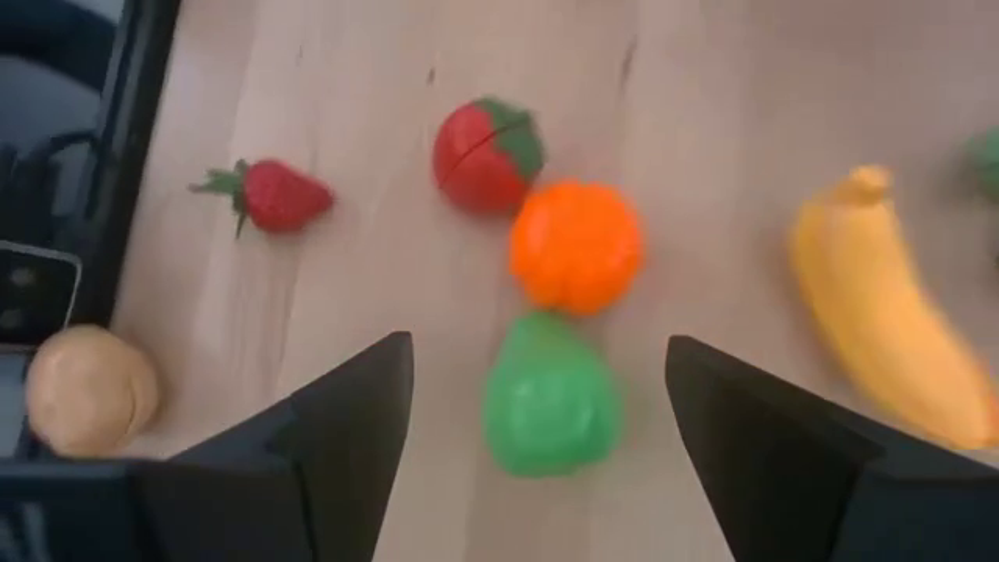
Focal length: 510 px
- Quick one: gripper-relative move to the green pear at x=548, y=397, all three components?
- right by 0.006 meters / down by 0.039 meters / forward by 0.047 meters
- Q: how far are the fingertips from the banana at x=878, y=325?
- 0.133 meters
